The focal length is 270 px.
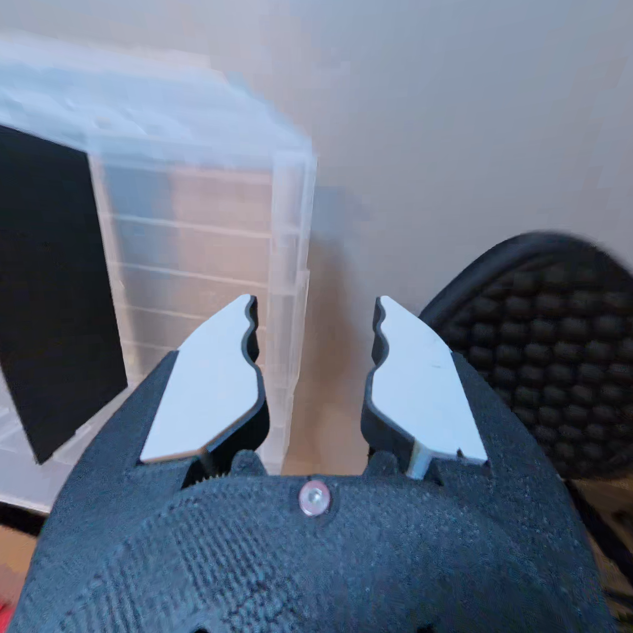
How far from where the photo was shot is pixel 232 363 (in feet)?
0.28

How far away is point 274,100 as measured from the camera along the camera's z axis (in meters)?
0.15

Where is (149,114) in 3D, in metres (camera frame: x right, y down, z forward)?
(-0.077, -0.093, 0.123)

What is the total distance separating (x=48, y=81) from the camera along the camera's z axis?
109mm

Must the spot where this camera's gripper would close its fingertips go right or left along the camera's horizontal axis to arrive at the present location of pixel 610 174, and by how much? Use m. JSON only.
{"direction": "right", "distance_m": 0.159}

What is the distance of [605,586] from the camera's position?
3.815 feet

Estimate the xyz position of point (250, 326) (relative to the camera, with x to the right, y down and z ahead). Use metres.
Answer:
(-0.025, 0.004, 0.102)

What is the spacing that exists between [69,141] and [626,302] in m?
0.34

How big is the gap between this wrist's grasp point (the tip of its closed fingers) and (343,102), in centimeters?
11.2

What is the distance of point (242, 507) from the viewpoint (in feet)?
0.16

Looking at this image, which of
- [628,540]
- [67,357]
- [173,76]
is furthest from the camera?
[628,540]

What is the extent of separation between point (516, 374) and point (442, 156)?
5.60 inches

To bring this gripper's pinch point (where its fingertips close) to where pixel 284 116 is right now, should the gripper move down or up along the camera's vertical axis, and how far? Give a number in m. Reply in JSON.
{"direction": "up", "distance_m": 0.108}

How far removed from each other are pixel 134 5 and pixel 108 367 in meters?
0.23

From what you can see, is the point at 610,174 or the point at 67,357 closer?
the point at 610,174

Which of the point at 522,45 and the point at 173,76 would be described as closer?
the point at 173,76

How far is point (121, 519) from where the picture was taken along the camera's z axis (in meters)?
0.05

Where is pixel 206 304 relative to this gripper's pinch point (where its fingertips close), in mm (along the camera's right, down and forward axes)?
(-85, 0, 63)

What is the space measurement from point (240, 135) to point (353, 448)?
250 mm

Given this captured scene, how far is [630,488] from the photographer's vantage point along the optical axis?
1.00 metres

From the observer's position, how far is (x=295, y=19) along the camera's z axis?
139 mm

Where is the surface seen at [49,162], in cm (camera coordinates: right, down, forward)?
(-14.9, -8.6, 14.9)

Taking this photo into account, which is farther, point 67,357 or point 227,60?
point 67,357

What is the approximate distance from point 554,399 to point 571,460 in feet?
0.18

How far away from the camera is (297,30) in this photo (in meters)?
0.14

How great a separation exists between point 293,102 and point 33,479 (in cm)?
27.8

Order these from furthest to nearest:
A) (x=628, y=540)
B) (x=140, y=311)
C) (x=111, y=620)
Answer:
1. (x=628, y=540)
2. (x=140, y=311)
3. (x=111, y=620)
